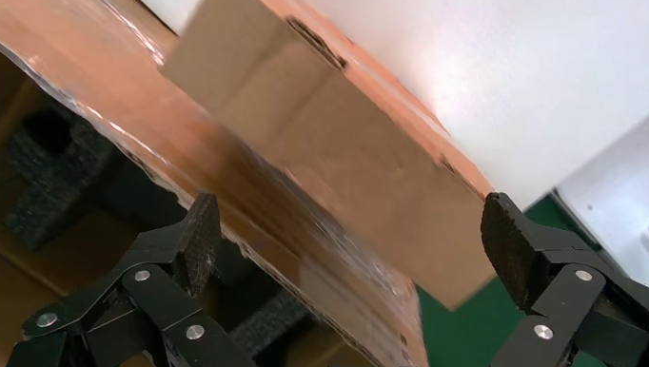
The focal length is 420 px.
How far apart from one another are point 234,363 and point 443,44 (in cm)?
35.8

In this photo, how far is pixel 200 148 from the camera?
0.299 m

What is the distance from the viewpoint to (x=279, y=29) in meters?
0.164

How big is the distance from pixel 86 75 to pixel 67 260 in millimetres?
280

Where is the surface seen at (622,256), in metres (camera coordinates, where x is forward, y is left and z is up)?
(0.855, -0.613, -0.150)

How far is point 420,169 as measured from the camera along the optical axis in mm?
184

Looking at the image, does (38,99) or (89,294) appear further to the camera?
(38,99)

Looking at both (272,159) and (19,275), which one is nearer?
(272,159)

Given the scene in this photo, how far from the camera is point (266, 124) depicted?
0.180m

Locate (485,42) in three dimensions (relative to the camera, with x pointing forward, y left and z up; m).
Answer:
(0.373, -0.145, 0.127)

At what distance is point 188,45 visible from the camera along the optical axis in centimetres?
16.9

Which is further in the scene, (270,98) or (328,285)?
(328,285)

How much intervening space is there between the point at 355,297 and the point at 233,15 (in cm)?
23.5

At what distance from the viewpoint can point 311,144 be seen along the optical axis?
0.598 ft

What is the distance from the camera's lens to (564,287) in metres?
0.101

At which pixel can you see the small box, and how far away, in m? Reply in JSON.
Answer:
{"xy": [333, 131], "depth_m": 0.180}

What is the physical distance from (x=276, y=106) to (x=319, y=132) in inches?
0.84

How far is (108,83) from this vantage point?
0.265 meters
